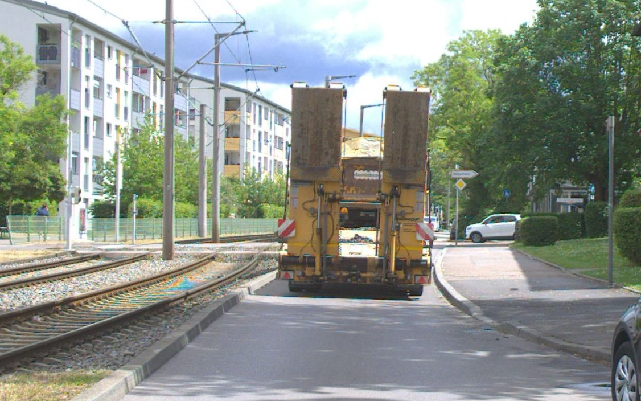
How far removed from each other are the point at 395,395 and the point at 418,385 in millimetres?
1030

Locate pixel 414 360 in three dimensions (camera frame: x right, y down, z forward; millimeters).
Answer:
(944, 1609, 19679)

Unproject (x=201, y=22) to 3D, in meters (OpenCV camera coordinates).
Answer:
(-3.57, -5.32, 58.96)

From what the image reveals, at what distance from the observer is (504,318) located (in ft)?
88.7

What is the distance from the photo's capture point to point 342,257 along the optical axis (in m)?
31.8

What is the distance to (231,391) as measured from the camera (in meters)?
15.9

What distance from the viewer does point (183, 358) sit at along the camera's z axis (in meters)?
18.3

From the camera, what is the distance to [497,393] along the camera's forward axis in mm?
16083

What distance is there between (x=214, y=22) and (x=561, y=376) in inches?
1648

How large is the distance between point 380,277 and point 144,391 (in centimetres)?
1669

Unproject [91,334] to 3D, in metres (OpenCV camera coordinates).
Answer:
(-2.91, 1.69, 24.85)

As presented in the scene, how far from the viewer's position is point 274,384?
655 inches

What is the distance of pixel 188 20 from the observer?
193 feet

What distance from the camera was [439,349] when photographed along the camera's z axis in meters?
21.0

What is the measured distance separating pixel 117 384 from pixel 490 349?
6889 mm

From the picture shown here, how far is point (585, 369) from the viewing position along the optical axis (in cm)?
1886

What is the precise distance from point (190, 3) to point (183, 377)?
139ft

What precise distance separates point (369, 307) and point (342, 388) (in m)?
13.2
